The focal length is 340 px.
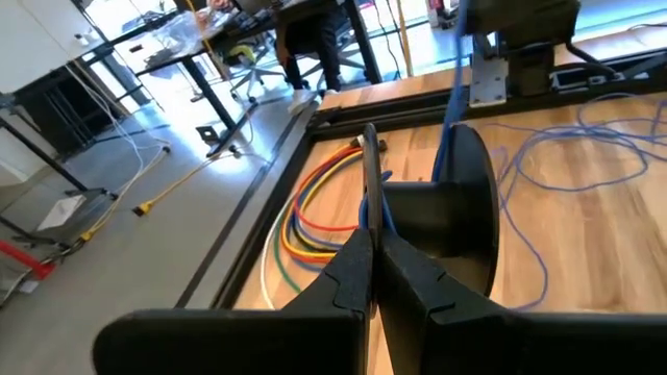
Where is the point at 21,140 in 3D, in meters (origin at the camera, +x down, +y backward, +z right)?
(-0.405, -2.669, -2.521)

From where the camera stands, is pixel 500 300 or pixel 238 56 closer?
pixel 500 300

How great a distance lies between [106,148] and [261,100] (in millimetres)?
2258

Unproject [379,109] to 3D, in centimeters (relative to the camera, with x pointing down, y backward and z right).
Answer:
(-15.0, -62.8, 8.1)

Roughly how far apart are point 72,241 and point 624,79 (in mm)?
3232

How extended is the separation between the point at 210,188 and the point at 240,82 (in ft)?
4.611

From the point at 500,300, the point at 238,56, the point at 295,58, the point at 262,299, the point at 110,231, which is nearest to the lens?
the point at 500,300

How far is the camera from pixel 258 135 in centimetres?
285.0

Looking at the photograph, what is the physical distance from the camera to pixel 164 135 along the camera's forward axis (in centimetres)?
371.7

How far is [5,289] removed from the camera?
2.332m

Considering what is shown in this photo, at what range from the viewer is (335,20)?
2.361m

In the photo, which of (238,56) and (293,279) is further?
(238,56)

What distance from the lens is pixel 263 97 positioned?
339.7 centimetres

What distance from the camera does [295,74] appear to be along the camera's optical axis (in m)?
2.977

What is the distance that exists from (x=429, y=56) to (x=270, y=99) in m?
1.562

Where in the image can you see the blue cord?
(386, 214)

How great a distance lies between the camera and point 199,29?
7.264 feet

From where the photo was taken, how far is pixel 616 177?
36.2 cm
